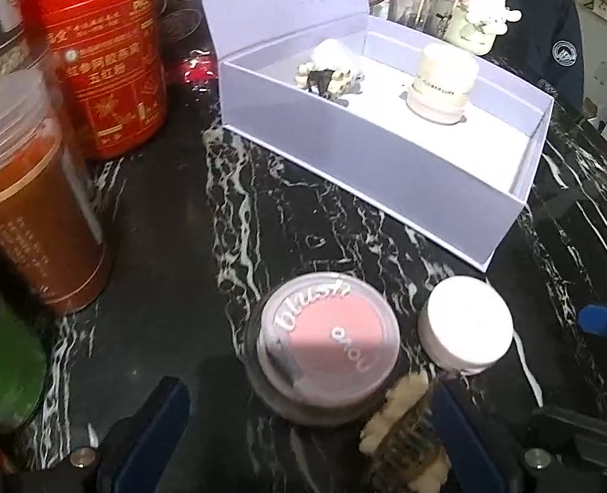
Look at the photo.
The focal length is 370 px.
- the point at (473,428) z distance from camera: 80 mm
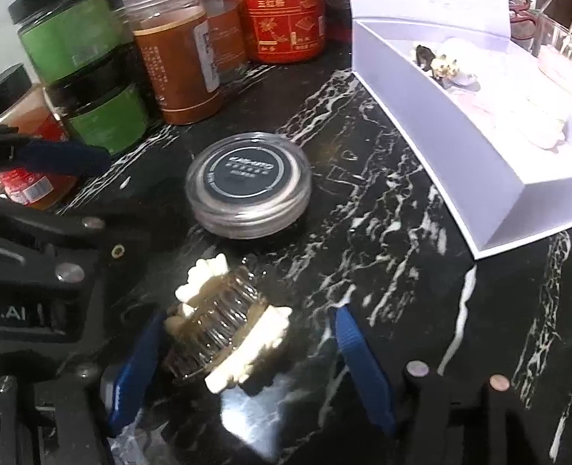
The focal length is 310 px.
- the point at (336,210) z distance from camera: 177 mm
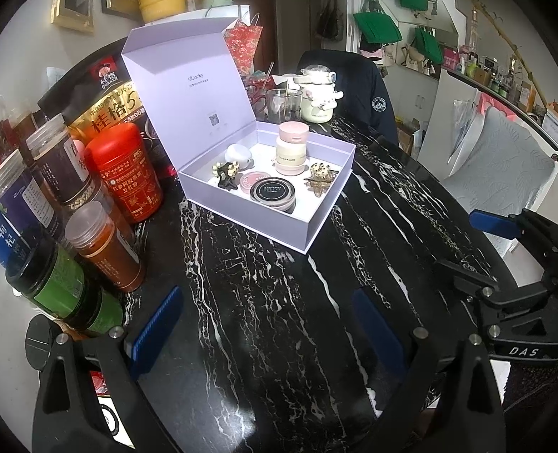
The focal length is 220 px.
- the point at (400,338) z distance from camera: 68 mm
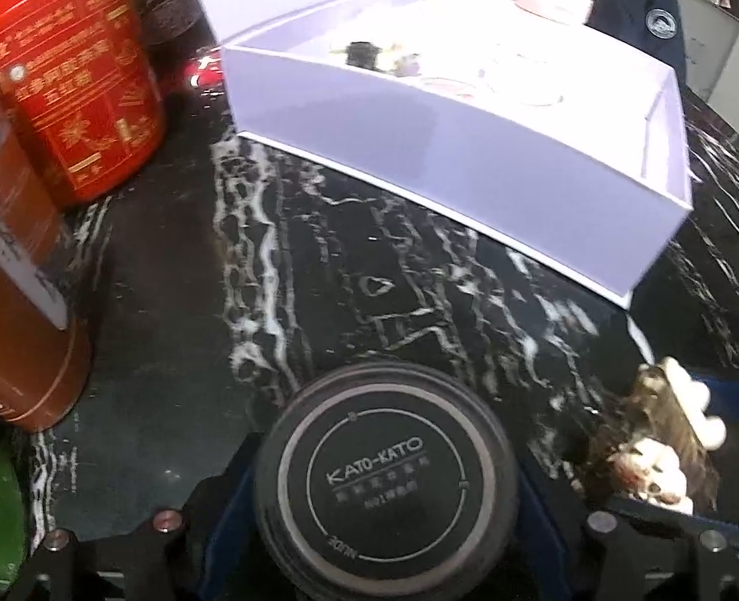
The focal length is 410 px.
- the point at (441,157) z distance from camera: 161 mm
